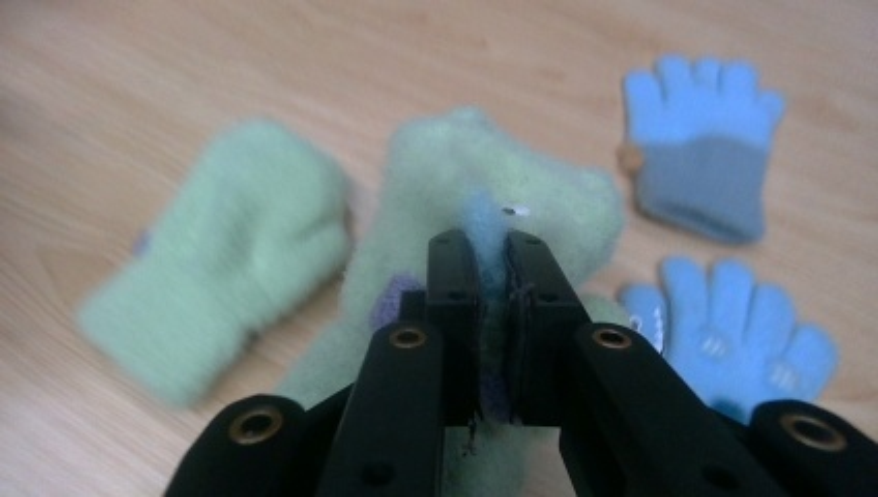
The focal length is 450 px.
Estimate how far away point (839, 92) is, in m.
0.276
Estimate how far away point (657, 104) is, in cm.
24.8
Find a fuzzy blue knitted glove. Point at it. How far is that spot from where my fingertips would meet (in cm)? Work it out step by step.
Where the fingertips would meet: at (473, 274), depth ≈ 11.2 cm
Fuzzy blue knitted glove: at (703, 114), depth ≈ 24.2 cm
Forward = object depth − fingertip depth = 24.2 − 11.2 = 13.0 cm
Right of the fingertips ≈ 13.5 cm
Down from the fingertips ≈ -7.9 cm
Distance = √(forward² + right² + down²) = √(13.0² + 13.5² + (-7.9)²) = 20.3 cm
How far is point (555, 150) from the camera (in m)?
0.236
